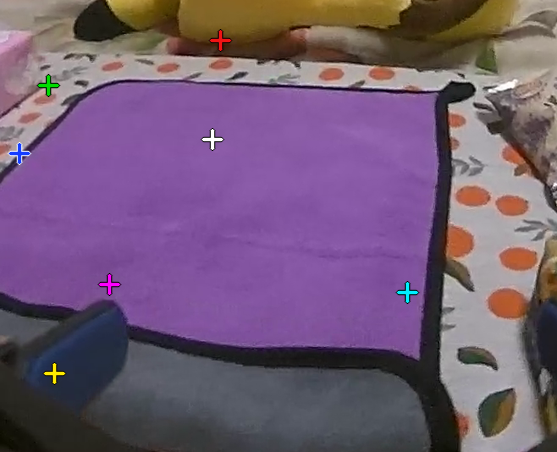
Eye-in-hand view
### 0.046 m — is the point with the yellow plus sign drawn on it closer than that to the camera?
No.

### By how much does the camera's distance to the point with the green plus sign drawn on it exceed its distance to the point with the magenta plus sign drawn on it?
0.225 m.

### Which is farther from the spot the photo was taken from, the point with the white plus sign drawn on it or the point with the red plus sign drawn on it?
The point with the red plus sign drawn on it.

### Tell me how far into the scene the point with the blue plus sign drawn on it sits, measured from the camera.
0.428 m.

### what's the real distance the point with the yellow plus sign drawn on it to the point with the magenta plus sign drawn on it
0.218 m.

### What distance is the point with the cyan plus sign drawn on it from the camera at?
0.299 m.

